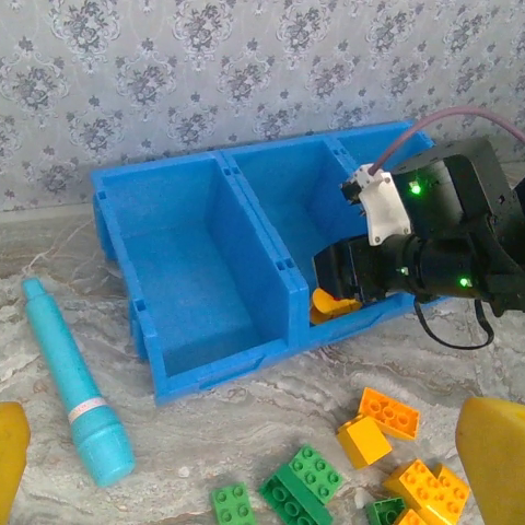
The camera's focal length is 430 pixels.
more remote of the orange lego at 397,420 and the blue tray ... blue tray
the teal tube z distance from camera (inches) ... 15
